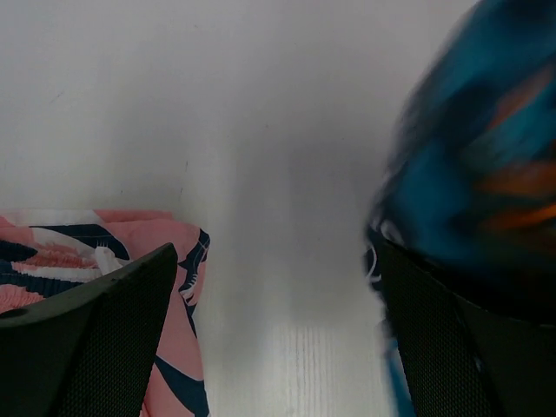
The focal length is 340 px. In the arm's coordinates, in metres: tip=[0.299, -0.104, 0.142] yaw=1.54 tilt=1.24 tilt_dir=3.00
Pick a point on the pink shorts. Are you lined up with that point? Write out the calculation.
Pink shorts: pixel (140, 229)
Going straight down, the gripper lands at: (225, 289)
Error right in the image ≈ -0.067 m
Error up in the image ≈ 0.037 m
Image right, in the arm's axes = (cos(yaw), sin(yaw)) = (cos(1.54), sin(1.54)) = (0.031, 1.000)
Image up, in the arm's axes = (-sin(yaw), cos(yaw)) = (-1.000, 0.031)
Move = error right × image right + error up × image up = -0.067 × (0.031, 1.000) + 0.037 × (-1.000, 0.031) = (-0.039, -0.066) m
New position = tip + move = (0.299, -0.104) + (-0.039, -0.066) = (0.260, -0.170) m
Length of the move = √((-0.039)² + (-0.066)²) = 0.077 m
Lined up (within 0.02 m)? 0.077 ≥ 0.02, so no
